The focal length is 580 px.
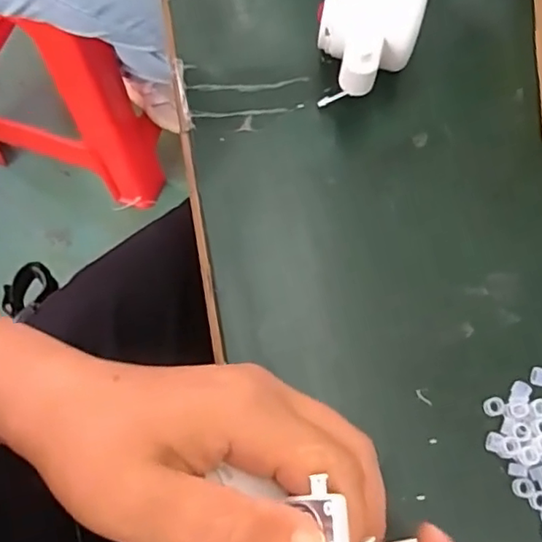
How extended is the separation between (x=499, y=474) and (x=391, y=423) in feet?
0.184

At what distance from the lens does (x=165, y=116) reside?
1.035m

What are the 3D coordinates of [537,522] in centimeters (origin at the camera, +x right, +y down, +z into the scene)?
(12.5, 11.7, 25.7)

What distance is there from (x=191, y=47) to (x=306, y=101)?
7.1 centimetres

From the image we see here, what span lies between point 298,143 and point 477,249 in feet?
0.380

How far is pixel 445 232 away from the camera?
31.2 centimetres

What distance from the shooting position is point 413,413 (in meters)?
0.277

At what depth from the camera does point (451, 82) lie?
352 millimetres

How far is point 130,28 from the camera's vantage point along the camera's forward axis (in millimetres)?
634

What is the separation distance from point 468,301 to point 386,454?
0.090 meters

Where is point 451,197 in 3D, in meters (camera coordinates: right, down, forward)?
(0.104, -0.041, 0.319)

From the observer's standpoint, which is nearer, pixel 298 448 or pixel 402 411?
pixel 298 448

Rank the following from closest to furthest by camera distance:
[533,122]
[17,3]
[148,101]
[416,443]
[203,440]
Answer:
[203,440]
[416,443]
[533,122]
[17,3]
[148,101]

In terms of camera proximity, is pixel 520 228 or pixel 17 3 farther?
pixel 17 3

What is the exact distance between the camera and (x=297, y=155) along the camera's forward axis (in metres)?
0.326

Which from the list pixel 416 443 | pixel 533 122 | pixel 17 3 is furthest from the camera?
pixel 17 3

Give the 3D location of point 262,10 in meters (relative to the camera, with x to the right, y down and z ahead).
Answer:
(-0.003, -0.159, 0.359)

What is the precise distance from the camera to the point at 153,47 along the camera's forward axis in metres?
0.661

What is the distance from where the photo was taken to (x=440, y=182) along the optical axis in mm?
322

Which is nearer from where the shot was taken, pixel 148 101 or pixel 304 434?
pixel 304 434

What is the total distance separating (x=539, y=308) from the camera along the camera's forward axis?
0.294m

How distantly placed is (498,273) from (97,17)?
0.517 metres

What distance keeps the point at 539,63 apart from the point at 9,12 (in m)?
0.572
